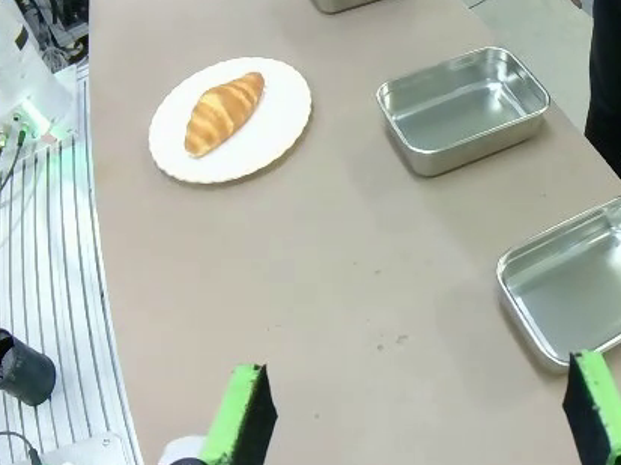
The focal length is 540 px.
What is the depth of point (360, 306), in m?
0.537
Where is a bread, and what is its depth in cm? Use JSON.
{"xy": [224, 109], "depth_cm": 65.0}
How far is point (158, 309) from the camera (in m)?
0.549
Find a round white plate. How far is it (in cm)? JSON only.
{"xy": [284, 109], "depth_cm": 68.1}
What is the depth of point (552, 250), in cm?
53.2
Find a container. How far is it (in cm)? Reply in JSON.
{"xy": [477, 104], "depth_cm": 66.9}
